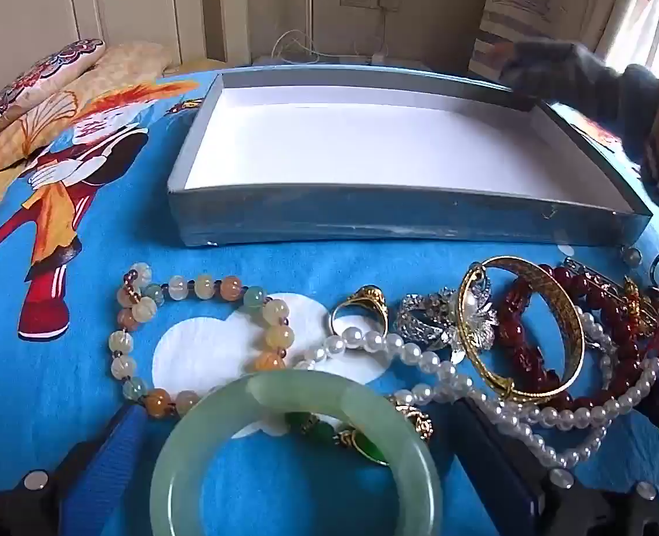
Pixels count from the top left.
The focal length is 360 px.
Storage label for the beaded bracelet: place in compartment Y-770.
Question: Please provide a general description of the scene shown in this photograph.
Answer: Several pieces of jewellery, including bangles, beaded bracelets, a ring and strands of pearl-like beads, lie on a blue printed cloth. Behind them is an open, shallow rectangular box with a white interior, and patterned cushions or fabric are visible at the upper left. Parts of a gripper with dark jaws appear at the lower edge of the image.

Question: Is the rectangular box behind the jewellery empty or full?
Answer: It is empty.

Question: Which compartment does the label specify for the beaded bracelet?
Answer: The label specifies compartment Y-770.

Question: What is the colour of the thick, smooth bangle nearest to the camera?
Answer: The thick, smooth bangle is pale green.

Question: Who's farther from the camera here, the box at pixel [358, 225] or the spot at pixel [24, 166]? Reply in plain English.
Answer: The farther one is the spot at pixel [24, 166].

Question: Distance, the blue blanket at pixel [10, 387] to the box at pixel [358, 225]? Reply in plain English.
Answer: I get 17.1cm.

